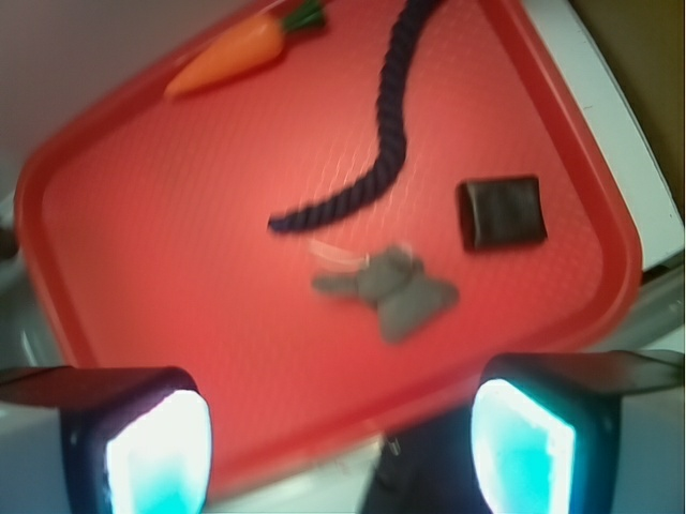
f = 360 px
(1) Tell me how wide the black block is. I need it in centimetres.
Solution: 5
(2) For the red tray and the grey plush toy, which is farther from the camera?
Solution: red tray
